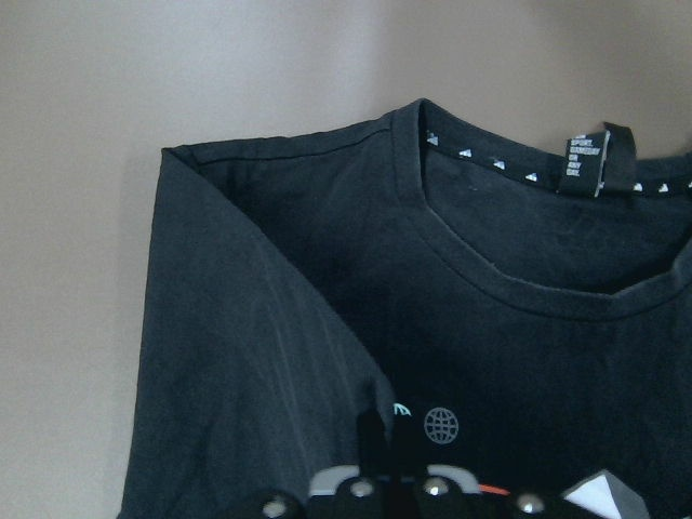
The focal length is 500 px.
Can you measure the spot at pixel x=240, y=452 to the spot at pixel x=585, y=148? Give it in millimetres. about 226 millimetres
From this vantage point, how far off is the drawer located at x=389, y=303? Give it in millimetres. not in this picture
